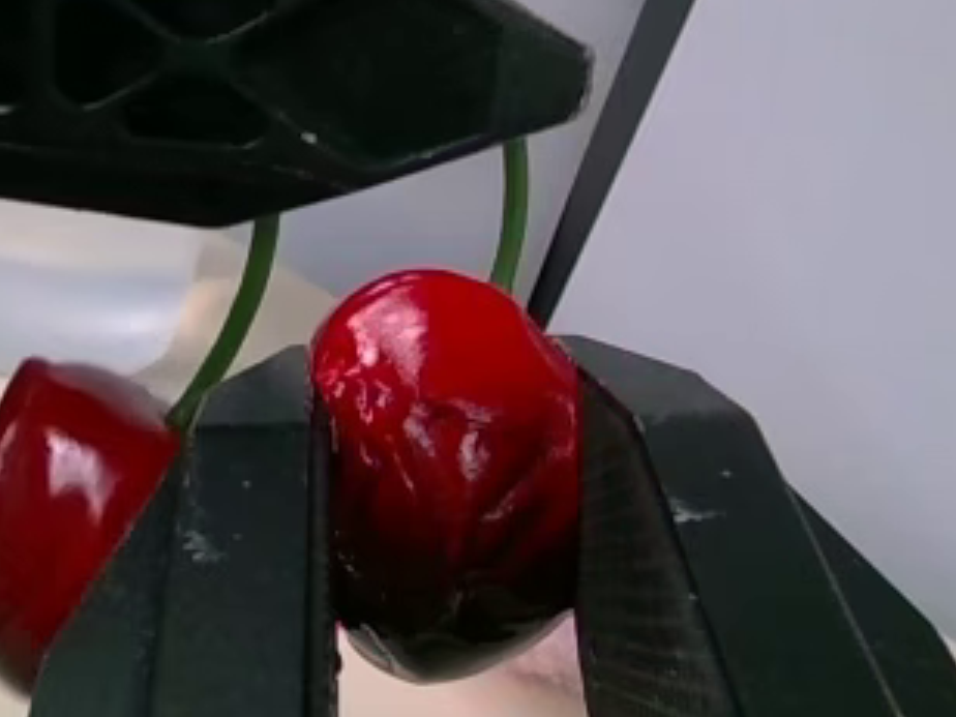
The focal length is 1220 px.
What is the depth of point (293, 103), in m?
0.093
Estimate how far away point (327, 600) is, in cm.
6.6
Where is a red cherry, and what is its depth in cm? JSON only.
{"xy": [442, 389], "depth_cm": 8.7}
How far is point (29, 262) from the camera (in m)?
0.530
